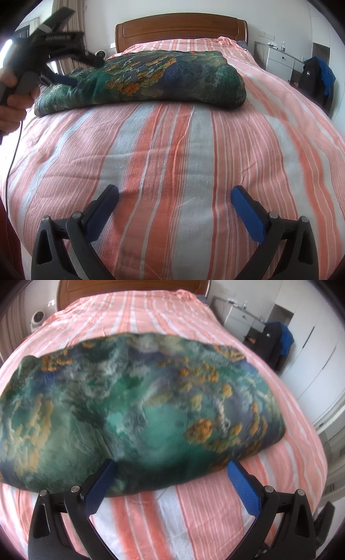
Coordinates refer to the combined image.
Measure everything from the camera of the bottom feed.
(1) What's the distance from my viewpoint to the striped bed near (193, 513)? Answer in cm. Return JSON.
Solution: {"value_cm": 14.3}
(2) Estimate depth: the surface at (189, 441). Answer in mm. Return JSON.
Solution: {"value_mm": 122}
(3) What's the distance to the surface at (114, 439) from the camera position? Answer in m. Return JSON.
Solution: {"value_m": 0.113}
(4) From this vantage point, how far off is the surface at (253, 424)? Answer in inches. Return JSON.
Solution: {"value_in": 5.9}
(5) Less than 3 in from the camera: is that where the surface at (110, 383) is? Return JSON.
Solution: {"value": false}
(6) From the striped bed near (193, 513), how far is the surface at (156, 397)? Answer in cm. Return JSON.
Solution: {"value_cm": 15.0}
